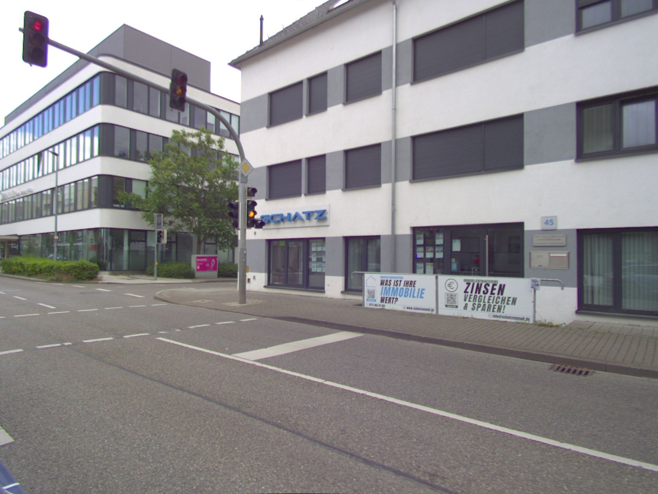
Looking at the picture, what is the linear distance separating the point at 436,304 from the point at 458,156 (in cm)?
396

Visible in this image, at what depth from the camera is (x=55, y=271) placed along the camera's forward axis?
24.0m

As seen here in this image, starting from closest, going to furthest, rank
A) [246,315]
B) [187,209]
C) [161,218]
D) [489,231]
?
[489,231] → [246,315] → [187,209] → [161,218]

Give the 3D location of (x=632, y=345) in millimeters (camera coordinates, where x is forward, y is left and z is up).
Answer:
(7372, -5168, -1630)

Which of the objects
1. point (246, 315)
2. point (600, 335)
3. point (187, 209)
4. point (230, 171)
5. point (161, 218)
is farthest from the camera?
point (161, 218)

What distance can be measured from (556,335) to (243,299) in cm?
1026

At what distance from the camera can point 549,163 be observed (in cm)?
968

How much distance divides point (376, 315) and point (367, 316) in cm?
37

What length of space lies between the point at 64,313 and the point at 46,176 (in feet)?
107

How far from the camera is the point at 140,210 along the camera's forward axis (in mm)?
29584

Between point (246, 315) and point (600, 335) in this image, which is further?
point (246, 315)

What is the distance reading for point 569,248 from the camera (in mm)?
9362

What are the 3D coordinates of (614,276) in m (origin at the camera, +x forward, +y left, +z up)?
(9.10, -6.02, -0.61)

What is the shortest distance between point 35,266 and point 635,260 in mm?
30976

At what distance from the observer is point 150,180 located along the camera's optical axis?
31.1 meters

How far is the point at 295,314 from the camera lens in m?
11.1

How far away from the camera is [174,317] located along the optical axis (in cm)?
1096

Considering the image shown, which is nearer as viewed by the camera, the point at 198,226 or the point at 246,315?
the point at 246,315

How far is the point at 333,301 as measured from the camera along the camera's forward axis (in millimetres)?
13356

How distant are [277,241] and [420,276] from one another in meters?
5.64

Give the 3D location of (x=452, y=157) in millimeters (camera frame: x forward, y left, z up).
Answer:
(11224, -3302, 2336)

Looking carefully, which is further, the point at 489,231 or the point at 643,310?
the point at 489,231

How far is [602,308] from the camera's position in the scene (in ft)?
30.3
